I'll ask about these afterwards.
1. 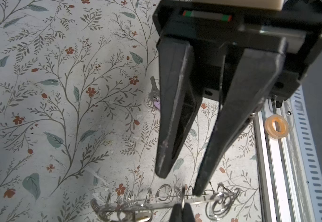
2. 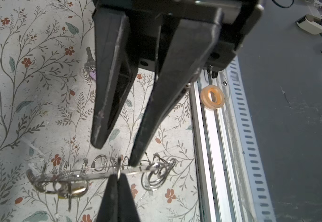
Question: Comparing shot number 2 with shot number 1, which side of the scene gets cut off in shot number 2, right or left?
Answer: left

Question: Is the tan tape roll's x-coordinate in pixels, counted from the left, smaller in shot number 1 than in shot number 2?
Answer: no

